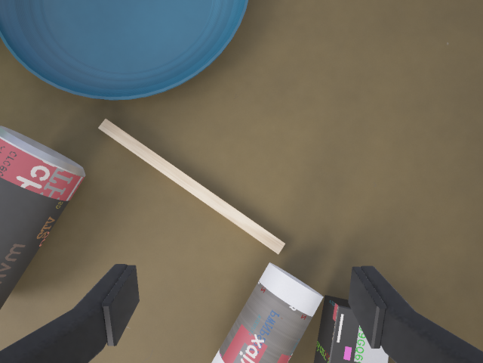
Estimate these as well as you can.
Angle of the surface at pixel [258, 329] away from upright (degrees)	63
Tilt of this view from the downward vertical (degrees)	8
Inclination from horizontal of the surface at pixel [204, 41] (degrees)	21
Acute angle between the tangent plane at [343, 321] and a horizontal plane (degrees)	0
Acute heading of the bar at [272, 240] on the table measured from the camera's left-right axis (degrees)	35
